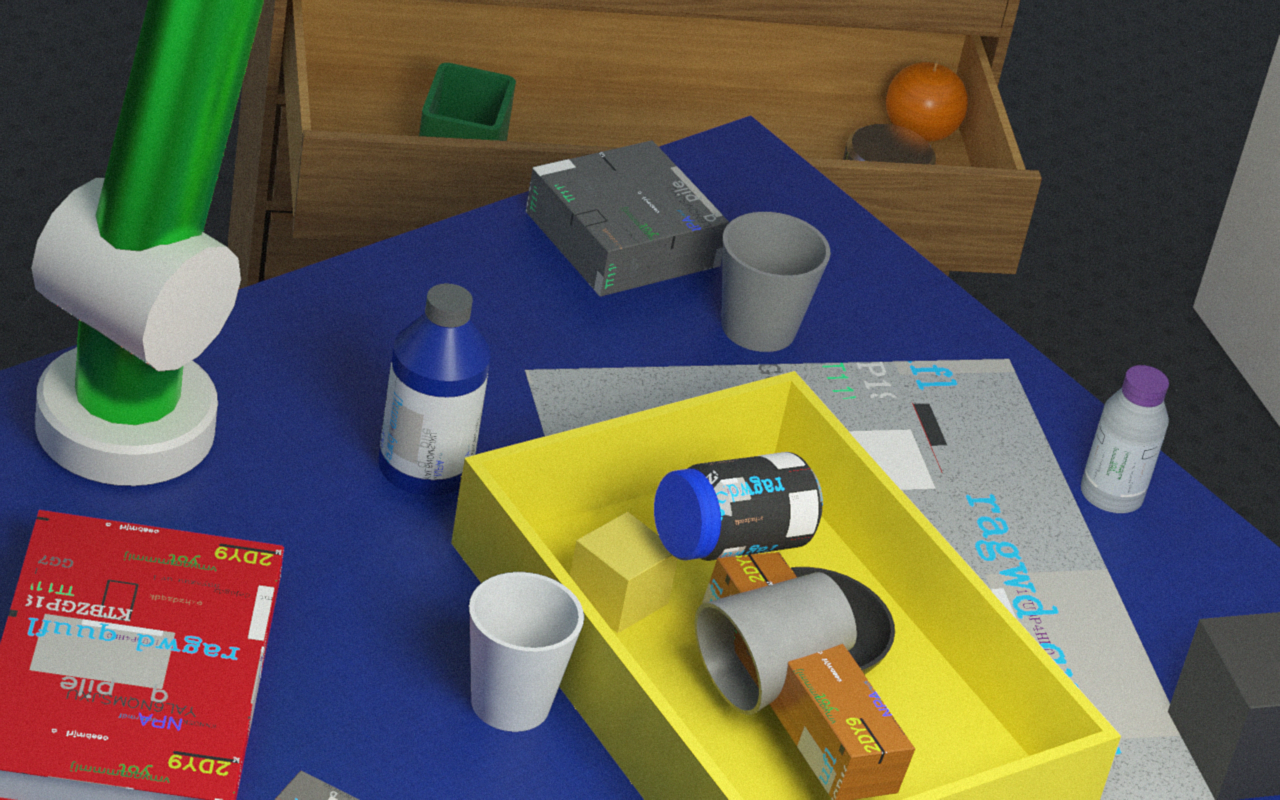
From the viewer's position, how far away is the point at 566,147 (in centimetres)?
301.6

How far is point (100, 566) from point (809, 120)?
1.28 m

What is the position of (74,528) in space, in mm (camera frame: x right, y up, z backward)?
(-363, -82, -2211)

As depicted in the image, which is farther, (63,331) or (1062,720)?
(63,331)

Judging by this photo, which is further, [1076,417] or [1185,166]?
[1185,166]

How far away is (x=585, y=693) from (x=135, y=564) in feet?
0.98

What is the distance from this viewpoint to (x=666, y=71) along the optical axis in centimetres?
330.4

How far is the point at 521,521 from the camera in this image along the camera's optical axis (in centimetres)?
220.8

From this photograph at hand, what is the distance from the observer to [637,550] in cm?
223.9

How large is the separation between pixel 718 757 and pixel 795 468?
0.644 feet

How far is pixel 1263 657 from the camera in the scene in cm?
219.8

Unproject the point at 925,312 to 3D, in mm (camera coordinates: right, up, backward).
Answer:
(213, 65, -2574)

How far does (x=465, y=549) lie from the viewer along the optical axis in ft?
7.47

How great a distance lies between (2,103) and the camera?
148.84 inches

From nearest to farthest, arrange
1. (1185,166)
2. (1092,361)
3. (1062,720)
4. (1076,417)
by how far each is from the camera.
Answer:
(1062,720) → (1076,417) → (1092,361) → (1185,166)

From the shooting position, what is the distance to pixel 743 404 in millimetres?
2352

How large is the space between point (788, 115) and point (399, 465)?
1.08 m
